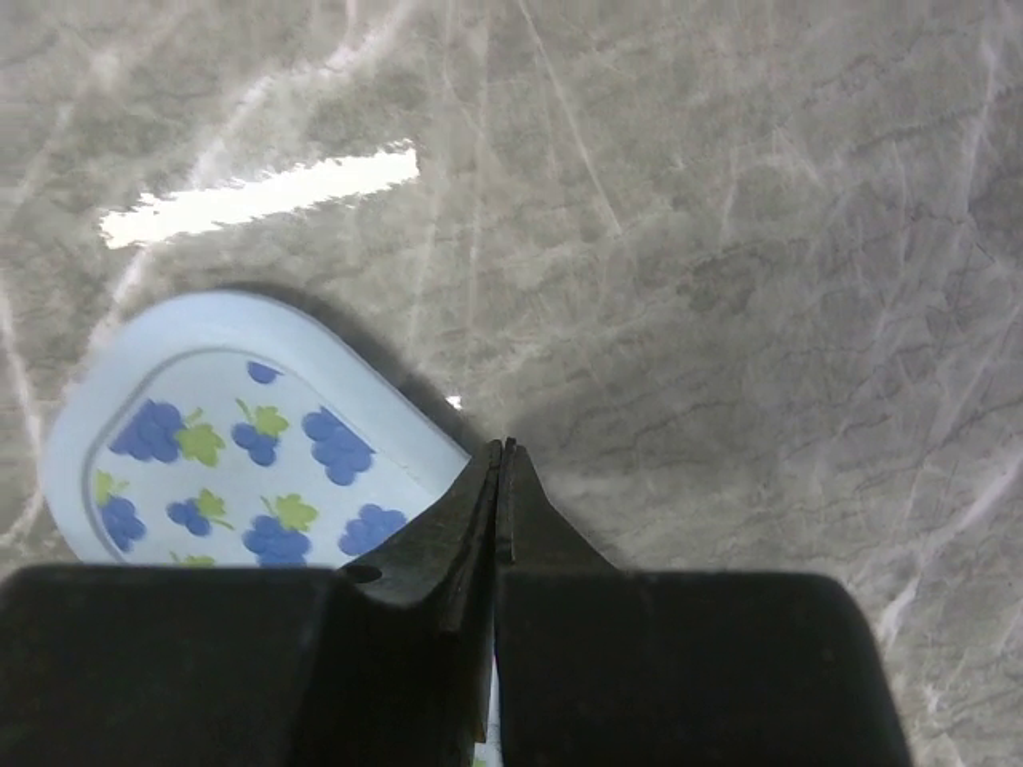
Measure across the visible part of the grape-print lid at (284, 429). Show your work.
Actual span ≈ 9.9 cm
Edges: (55, 425), (440, 432)
Span in the image = √((440 − 55)² + (432 − 425)²) = 385 px
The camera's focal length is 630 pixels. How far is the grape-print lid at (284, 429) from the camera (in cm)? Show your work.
Depth = focal length × actual span / span in the image = 630 × 9.9 / 385 = 16.2 cm
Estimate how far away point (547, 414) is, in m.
0.155
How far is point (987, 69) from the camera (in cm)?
12.1
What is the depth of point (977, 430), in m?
0.147
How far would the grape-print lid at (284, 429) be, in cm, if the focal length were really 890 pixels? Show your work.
Depth = focal length × actual span / span in the image = 890 × 9.9 / 385 = 22.9 cm
